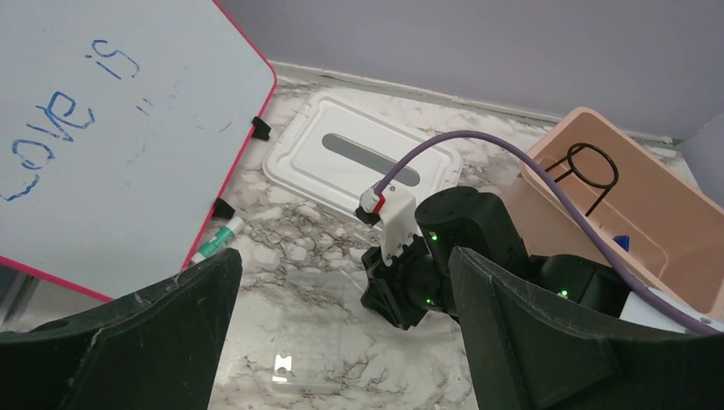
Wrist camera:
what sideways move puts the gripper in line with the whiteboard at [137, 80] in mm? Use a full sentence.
The side offset from the fingertips to the whiteboard works out to 254 millimetres to the left.
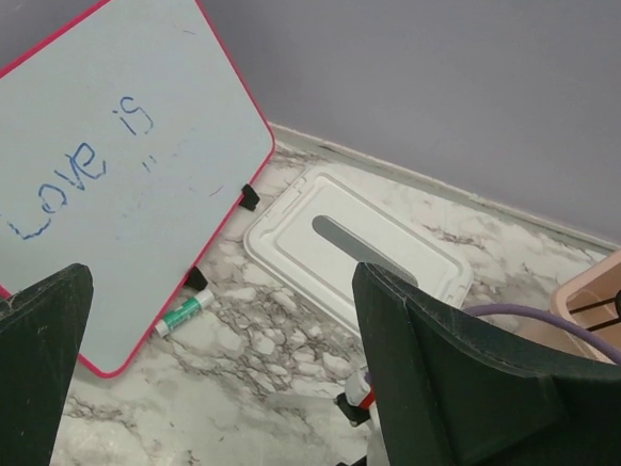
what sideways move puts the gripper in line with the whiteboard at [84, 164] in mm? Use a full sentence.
The side offset from the fingertips to the whiteboard works out to 157 millimetres to the left.
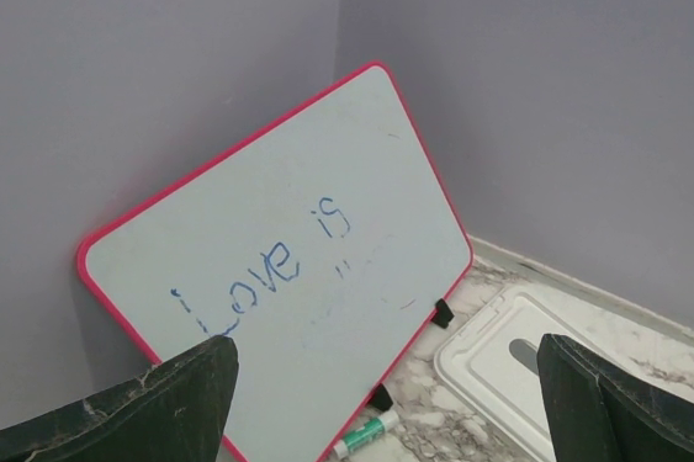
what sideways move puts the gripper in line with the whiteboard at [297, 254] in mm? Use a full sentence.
The side offset from the fingertips to the whiteboard works out to 110 millimetres to the left.
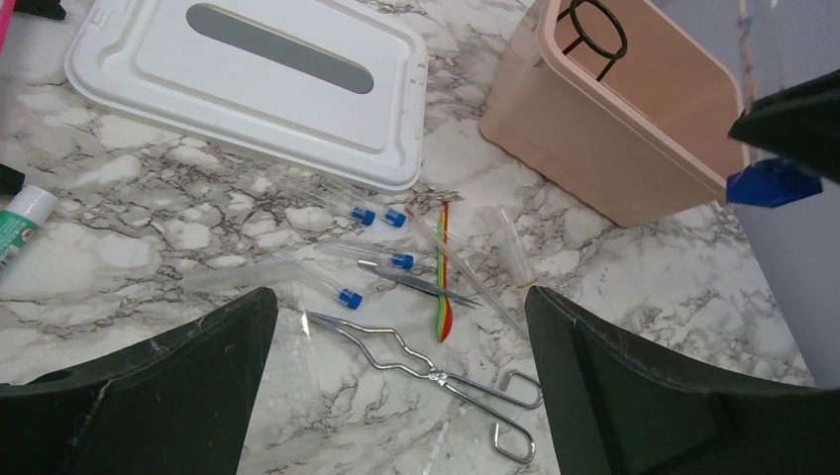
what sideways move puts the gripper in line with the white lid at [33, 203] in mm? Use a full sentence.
The side offset from the fingertips to the white lid at [33, 203] works out to 239 millimetres to the left.
